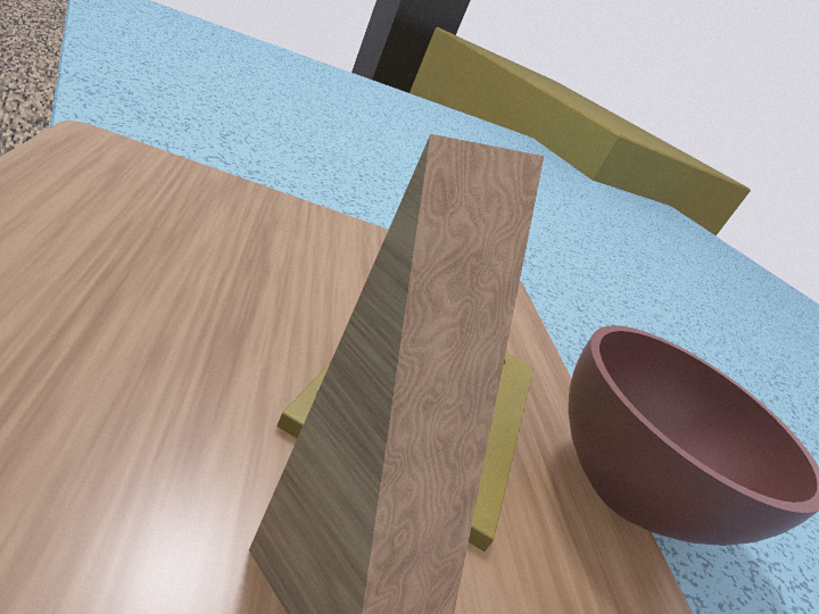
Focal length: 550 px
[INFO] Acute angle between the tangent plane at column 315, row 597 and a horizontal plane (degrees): 90
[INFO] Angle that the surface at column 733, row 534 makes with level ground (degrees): 72
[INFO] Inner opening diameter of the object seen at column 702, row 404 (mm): 113
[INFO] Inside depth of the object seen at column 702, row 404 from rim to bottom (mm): 64
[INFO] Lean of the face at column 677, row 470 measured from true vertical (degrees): 2
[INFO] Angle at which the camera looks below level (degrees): 28
